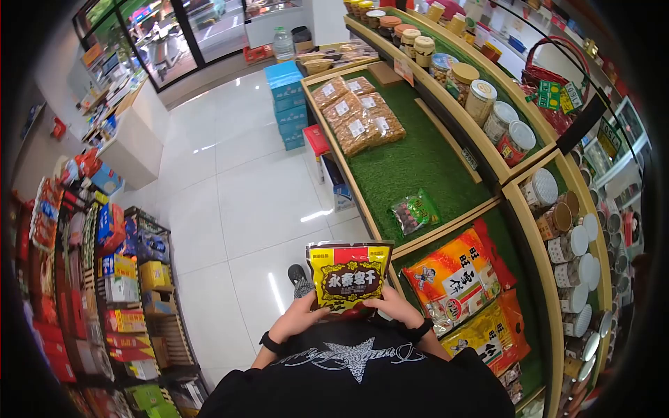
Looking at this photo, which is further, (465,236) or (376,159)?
(376,159)

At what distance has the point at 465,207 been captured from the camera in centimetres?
81.8

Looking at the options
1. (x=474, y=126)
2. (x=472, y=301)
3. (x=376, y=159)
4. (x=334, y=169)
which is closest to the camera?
(x=474, y=126)

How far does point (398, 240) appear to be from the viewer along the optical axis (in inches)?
32.21

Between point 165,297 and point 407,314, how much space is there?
1.656m

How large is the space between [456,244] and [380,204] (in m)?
0.365

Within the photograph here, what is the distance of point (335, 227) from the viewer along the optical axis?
1544 mm

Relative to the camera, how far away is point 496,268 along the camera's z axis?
67.9cm

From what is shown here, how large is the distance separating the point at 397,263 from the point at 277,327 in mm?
565

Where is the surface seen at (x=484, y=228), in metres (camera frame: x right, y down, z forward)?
(0.682, 0.109, 0.778)

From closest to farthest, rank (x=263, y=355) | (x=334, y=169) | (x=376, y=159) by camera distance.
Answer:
(x=263, y=355) → (x=376, y=159) → (x=334, y=169)

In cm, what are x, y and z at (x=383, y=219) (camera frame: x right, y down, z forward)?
(21.1, 6.1, 86.7)

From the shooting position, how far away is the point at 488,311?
2.048 feet

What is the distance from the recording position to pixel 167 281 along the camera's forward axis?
3.964 feet

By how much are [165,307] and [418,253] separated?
5.587 ft

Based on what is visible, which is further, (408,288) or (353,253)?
(408,288)

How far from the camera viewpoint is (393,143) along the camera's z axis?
1003 mm

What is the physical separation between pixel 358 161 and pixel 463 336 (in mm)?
901

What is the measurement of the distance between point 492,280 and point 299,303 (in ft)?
2.527

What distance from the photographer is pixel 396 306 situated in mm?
376

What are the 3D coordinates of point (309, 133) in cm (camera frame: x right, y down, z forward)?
(-15.2, -47.0, 135.9)

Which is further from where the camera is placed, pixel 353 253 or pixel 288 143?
pixel 288 143

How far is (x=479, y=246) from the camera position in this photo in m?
0.700
